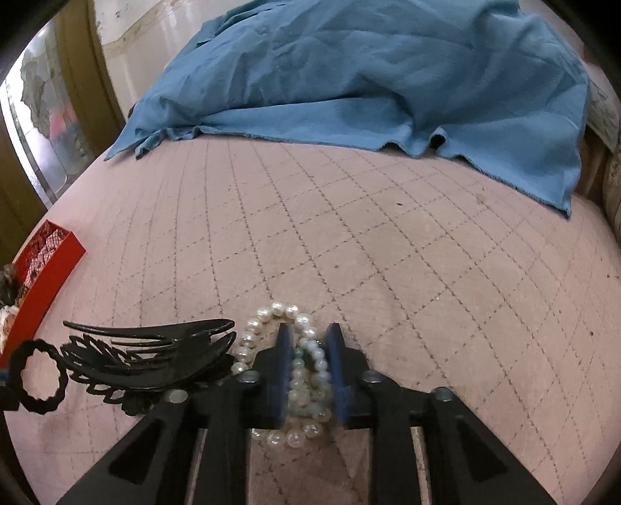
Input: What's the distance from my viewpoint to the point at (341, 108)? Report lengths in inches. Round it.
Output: 11 inches
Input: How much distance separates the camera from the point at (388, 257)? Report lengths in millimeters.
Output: 150 millimeters
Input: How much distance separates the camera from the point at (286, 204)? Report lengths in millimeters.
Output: 196 millimeters
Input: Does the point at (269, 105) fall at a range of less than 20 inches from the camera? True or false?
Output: True
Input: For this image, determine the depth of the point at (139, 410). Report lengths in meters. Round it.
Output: 0.09 meters
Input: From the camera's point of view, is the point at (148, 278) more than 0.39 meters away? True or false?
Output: False
